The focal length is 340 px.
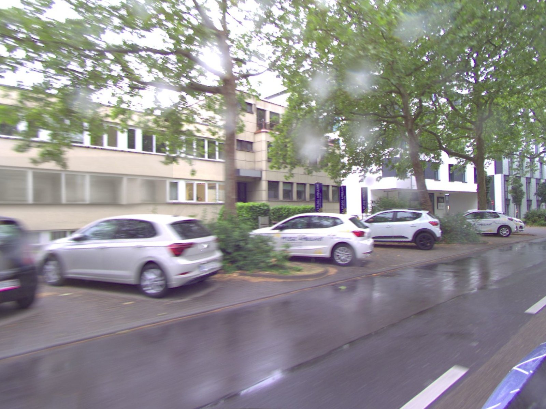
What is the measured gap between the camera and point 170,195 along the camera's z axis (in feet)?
67.9

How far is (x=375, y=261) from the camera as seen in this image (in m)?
10.2

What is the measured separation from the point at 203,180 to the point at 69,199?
8.13 meters

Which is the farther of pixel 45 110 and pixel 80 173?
pixel 80 173

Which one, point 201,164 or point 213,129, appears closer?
point 213,129

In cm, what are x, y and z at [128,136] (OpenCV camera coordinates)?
(-974, -440, 2225)

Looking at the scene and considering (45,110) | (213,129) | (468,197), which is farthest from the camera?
(468,197)

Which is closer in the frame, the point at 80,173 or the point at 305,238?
the point at 305,238

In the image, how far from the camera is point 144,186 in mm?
19549

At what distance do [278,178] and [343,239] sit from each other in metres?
16.4

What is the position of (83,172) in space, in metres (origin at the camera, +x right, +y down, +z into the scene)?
(-9.81, -1.60, 16.90)

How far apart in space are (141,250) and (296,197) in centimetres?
2152

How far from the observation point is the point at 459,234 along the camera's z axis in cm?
1569

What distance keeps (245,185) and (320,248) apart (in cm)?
1673

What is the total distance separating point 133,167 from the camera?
18750mm

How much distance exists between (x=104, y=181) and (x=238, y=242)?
17.3 meters

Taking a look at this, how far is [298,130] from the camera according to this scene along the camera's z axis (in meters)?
14.8

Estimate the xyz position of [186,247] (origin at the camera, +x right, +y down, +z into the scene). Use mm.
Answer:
(-1555, 746, 6020)

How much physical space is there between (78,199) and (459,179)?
42904mm

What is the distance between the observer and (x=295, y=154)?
15466 mm

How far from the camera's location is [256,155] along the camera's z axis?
25348mm

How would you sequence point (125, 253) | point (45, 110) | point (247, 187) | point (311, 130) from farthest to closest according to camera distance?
point (247, 187) > point (311, 130) > point (45, 110) > point (125, 253)

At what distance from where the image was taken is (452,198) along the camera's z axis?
5138 centimetres
